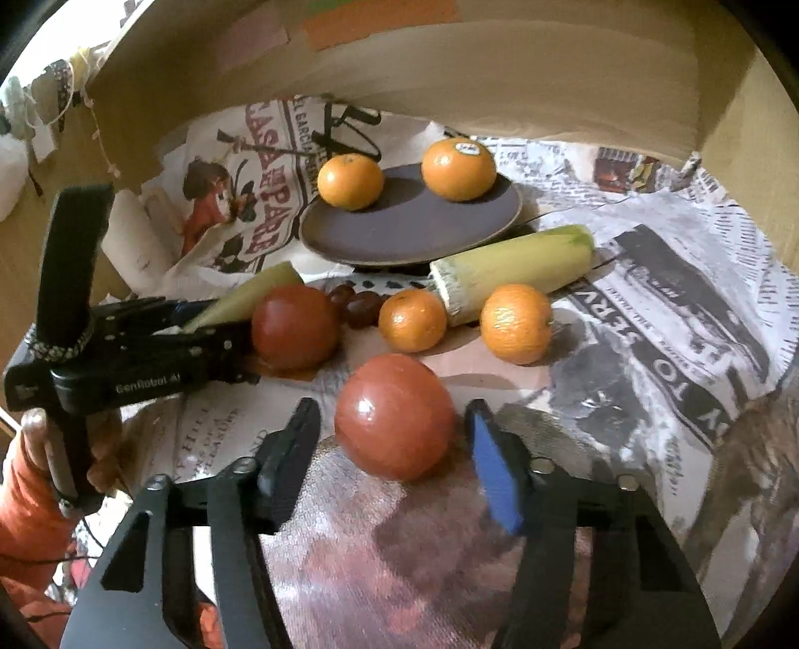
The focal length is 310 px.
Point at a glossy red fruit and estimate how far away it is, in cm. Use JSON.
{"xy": [395, 411], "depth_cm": 9.0}
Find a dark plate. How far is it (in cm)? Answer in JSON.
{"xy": [412, 226], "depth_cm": 24.7}
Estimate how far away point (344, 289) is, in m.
0.195
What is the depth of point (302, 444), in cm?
9.0
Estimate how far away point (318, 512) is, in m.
0.109
